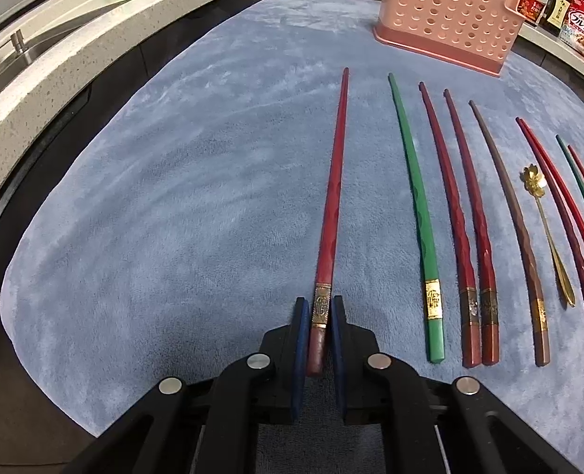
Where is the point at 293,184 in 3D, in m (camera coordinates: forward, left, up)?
(0.159, 0.000, 0.029)

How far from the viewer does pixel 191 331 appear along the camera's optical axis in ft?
0.39

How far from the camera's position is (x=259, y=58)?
9.49 inches

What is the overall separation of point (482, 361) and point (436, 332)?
0.106ft

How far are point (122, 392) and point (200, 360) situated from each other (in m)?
0.04

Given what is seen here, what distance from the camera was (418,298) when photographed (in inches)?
4.99

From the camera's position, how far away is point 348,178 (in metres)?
0.16

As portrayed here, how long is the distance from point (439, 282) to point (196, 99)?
0.21 meters

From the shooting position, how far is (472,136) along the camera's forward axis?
7.58 inches

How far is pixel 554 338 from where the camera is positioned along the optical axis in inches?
4.32

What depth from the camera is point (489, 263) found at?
0.432ft

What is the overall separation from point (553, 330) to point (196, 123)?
27.2cm

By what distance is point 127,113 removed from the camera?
200 mm

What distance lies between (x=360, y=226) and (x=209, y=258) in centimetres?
7.8

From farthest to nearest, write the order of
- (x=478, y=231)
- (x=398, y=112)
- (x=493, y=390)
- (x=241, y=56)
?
(x=241, y=56)
(x=398, y=112)
(x=478, y=231)
(x=493, y=390)

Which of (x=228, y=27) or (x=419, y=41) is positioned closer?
(x=419, y=41)

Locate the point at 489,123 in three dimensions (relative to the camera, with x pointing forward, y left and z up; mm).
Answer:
(207, -181, 106)

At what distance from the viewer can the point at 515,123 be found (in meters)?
0.21

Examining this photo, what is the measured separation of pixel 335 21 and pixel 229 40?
157 mm

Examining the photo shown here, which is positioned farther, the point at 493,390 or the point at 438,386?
the point at 493,390

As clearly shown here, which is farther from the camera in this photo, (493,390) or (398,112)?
(398,112)

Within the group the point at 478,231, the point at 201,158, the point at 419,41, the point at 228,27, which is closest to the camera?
the point at 478,231

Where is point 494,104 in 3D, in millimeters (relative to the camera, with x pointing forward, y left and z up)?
(229, -213, 143)
